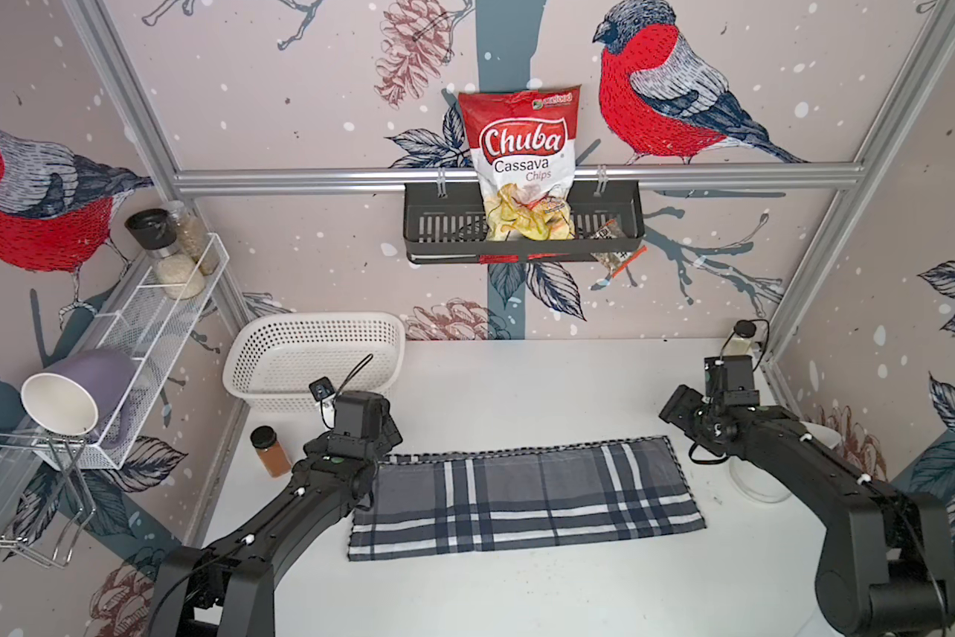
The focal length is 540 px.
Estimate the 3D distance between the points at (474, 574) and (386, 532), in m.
0.165
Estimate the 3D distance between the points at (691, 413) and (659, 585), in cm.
28.7
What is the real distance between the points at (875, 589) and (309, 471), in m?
0.585
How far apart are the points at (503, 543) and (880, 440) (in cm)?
68.3
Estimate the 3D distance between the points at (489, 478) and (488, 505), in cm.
6.3
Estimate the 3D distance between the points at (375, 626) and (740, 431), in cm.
61.1
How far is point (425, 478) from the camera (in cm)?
101.8
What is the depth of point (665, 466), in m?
1.030
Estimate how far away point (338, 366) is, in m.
1.205
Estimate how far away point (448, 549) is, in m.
0.908
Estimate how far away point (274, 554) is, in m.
0.498
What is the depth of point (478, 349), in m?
1.260
